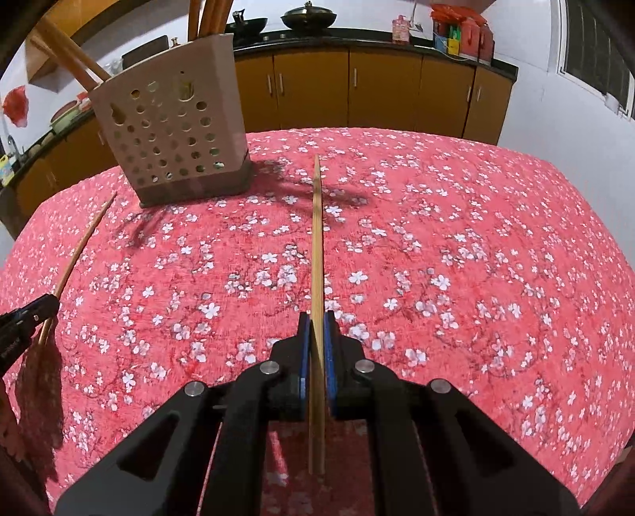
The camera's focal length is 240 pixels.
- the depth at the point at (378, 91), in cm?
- 108.9 cm
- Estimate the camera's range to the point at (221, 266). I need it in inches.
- 6.3 in
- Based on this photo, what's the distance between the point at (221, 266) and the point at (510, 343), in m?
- 0.201 m
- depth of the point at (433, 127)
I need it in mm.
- 1262 mm
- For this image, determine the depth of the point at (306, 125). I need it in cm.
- 123.0 cm
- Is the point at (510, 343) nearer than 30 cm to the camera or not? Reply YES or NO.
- YES
